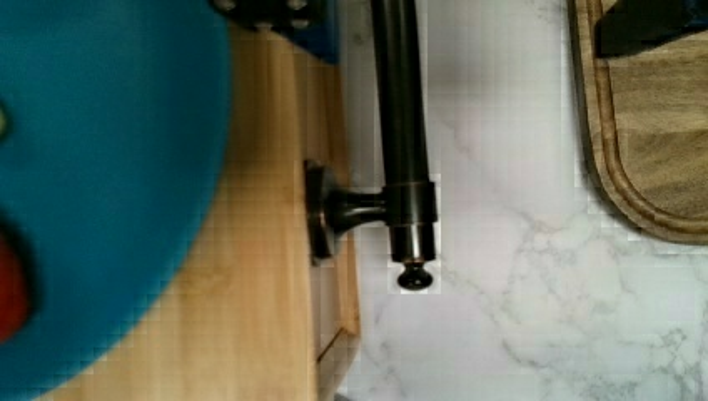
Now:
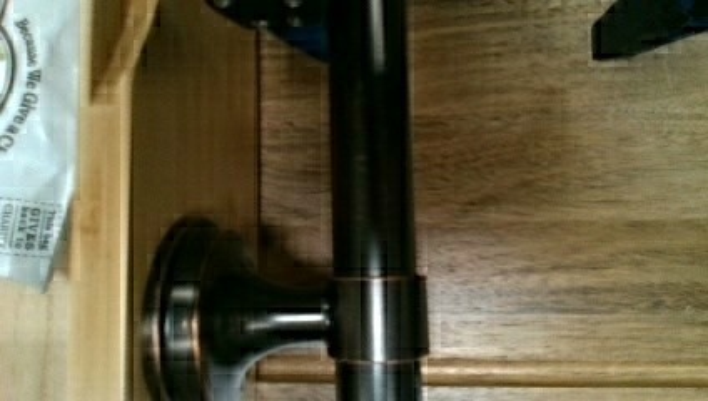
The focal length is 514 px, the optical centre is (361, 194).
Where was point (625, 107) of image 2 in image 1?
out of view
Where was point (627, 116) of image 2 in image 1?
out of view
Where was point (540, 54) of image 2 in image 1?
out of view
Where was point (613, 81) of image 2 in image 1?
out of view
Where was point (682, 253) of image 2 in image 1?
out of view
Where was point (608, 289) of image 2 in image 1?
out of view
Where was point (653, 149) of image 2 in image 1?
out of view
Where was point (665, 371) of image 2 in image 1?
out of view
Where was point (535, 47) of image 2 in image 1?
out of view
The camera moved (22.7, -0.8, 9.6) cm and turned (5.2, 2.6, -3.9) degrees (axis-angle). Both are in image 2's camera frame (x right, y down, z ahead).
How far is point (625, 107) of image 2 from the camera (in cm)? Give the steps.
Match in image 1: out of view, so can't triangulate
Estimated depth ≈ 19.8 cm
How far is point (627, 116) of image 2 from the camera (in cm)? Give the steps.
Match in image 1: out of view, so can't triangulate
Estimated depth ≈ 19.8 cm
